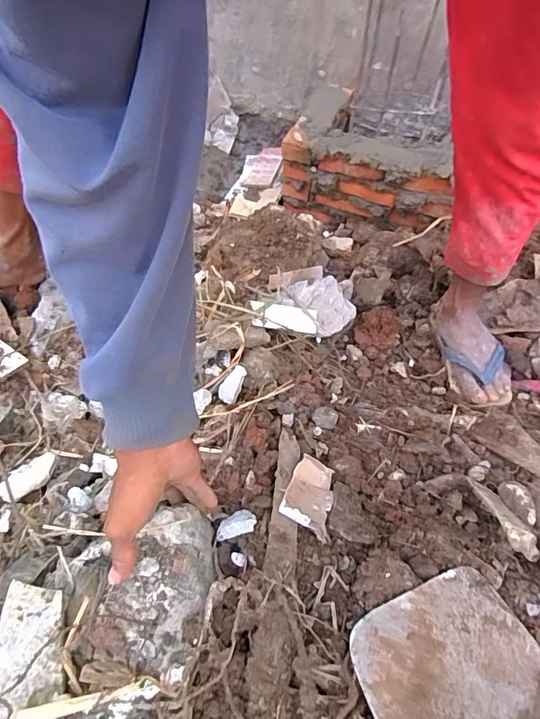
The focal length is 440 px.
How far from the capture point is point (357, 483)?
506mm

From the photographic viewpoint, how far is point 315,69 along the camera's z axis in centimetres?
122.0

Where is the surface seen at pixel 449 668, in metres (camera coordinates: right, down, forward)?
(0.149, 0.256, 0.363)

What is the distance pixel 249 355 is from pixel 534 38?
475mm

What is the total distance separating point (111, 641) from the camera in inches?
14.41

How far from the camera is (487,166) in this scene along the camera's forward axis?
539 millimetres

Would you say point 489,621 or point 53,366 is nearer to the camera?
point 489,621

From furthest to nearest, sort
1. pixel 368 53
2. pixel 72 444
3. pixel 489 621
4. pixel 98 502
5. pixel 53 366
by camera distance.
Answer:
pixel 368 53 → pixel 53 366 → pixel 72 444 → pixel 98 502 → pixel 489 621

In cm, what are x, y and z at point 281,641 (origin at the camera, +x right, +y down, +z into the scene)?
(1.0, 23.6, 36.6)

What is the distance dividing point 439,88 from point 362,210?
0.302 m

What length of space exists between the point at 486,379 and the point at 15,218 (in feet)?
2.525

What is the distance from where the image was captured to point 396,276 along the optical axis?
103.6cm

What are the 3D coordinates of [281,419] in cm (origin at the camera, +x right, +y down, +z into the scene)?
(1.7, 8.7, 63.2)

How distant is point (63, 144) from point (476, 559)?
48.0cm

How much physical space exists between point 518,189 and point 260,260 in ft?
1.511

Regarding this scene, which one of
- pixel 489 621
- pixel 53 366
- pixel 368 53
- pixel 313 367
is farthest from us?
pixel 368 53

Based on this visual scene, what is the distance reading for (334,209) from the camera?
1166mm

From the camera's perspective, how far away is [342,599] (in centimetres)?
41.9

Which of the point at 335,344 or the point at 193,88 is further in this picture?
the point at 335,344

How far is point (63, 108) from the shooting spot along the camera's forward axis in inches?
8.68

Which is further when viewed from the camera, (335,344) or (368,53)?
(368,53)

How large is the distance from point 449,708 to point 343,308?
58.5 centimetres

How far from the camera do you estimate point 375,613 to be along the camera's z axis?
1.246ft
